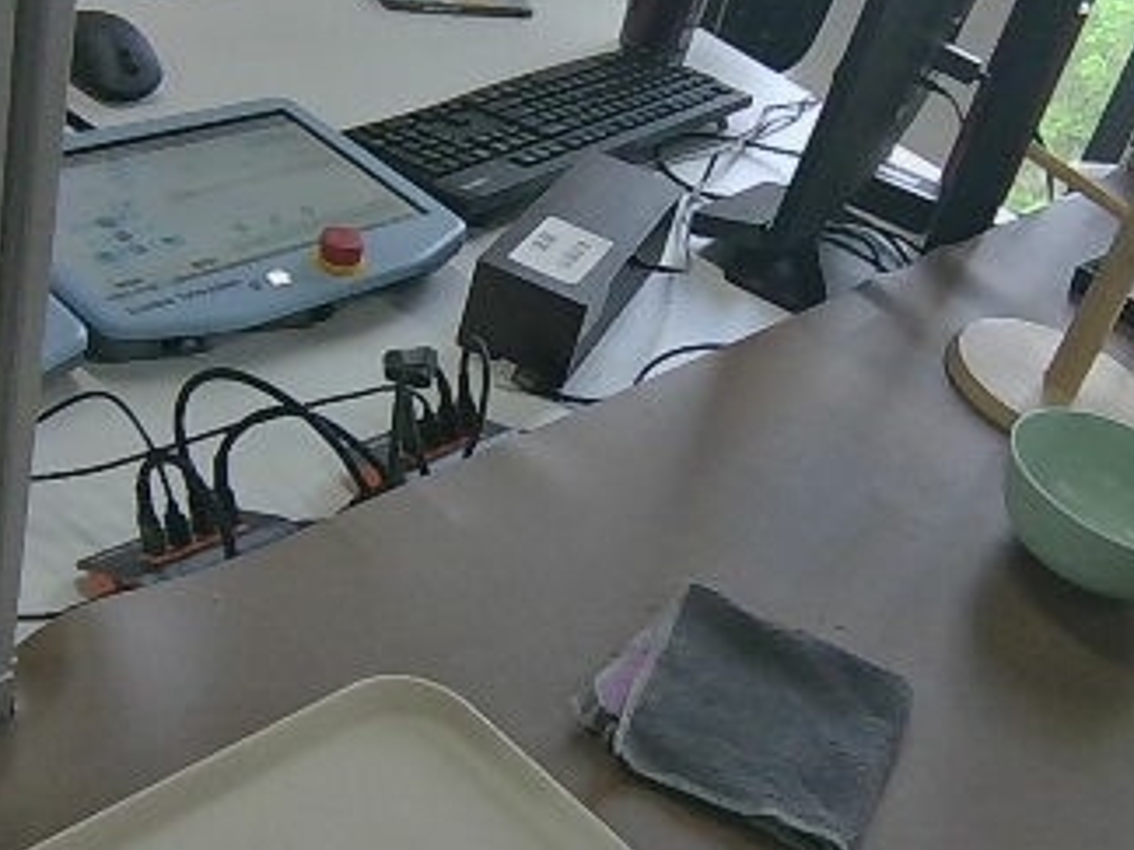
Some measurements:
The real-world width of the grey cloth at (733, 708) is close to 126 millimeters.
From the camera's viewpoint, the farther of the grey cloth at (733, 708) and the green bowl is the green bowl.
